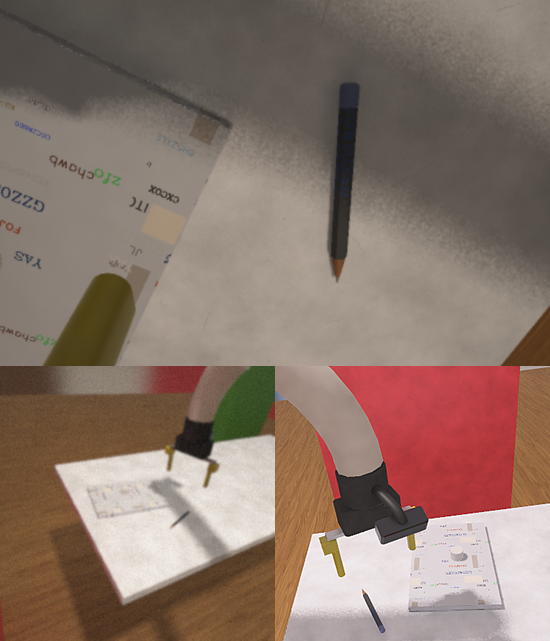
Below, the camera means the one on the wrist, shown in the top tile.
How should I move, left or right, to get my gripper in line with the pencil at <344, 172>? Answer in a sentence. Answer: With respect to the fingers, the pencil at <344, 172> is located on the right.
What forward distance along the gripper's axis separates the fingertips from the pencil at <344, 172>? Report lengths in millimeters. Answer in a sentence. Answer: The forward distance from the fingertips along the gripper's axis to the pencil at <344, 172> is 120 millimeters.
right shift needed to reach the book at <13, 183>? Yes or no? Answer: no
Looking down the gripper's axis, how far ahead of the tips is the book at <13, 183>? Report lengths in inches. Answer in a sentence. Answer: Along the gripper's pointing direction, the book at <13, 183> lies ahead of the fingertips by 4.4 inches.
